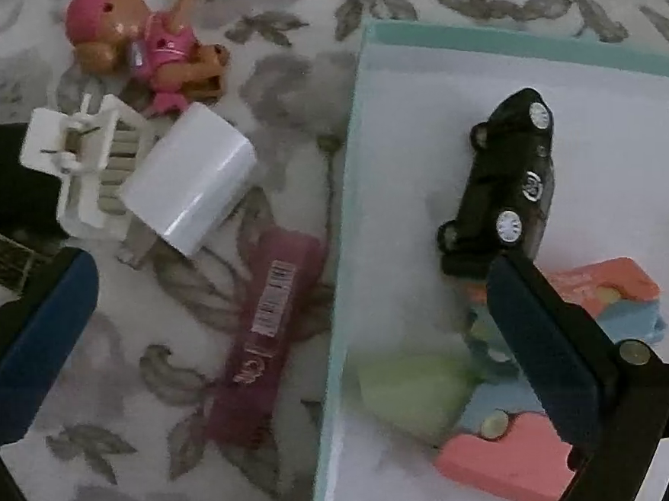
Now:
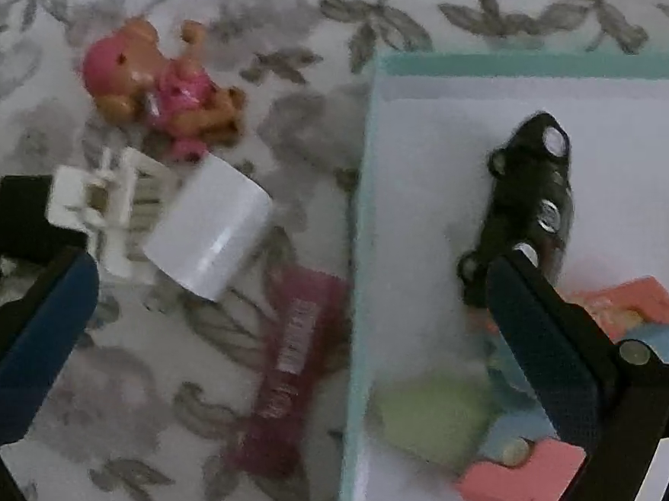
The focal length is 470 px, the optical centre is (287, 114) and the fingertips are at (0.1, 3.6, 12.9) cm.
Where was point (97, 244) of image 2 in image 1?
[69, 189]
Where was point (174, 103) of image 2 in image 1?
[158, 55]
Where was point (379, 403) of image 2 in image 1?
[355, 369]
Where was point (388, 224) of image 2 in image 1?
[371, 191]
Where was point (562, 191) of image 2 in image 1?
[545, 164]
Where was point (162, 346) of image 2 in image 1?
[131, 304]
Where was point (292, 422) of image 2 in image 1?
[264, 388]
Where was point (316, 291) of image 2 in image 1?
[296, 252]
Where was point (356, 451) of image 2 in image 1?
[333, 429]
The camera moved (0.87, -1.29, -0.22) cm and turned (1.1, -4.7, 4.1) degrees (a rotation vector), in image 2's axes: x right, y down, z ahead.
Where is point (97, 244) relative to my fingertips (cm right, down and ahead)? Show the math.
In image 1: (69, 189)
Lens distortion: too large to triangulate
Estimated depth ≈ 15.5 cm
Right of the camera ≈ -6.9 cm
Down from the camera ≈ 4.7 cm
Offset = (right, down, depth) − fingertips = (-6.9, 4.7, 15.5) − (0.1, 3.6, 12.9) = (-7.0, 1.1, 2.6) cm
Between the fingers? no
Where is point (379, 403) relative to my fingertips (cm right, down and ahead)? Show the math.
In image 1: (355, 369)
Lens distortion: too large to triangulate
Estimated depth ≈ 13.6 cm
Right of the camera ≈ 3.1 cm
Down from the camera ≈ 9.8 cm
Offset = (right, down, depth) − fingertips = (3.1, 9.8, 13.6) − (0.1, 3.6, 12.9) = (3.0, 6.2, 0.7) cm
Between the fingers? no
